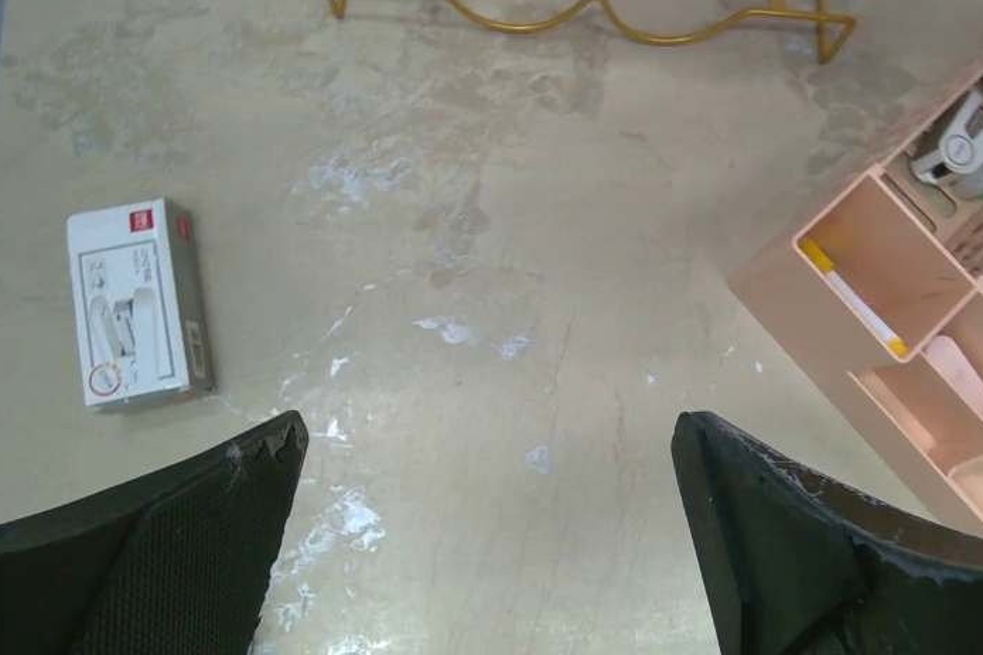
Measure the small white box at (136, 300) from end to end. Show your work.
True span ≈ 11.1 cm
Edge pixels: (123, 206), (150, 402)
Span in pixels = √((150 - 123)² + (402 - 206)²) = 198 px
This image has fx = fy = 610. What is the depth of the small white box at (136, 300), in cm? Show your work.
Distance from the camera = focal length · true span / span in pixels = 610 · 11.1 / 198 = 34.2 cm
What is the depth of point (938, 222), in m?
0.414
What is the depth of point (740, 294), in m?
0.388
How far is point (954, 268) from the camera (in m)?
0.315
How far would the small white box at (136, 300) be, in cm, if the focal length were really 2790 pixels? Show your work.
Distance from the camera = focal length · true span / span in pixels = 2790 · 11.1 / 198 = 156.4 cm
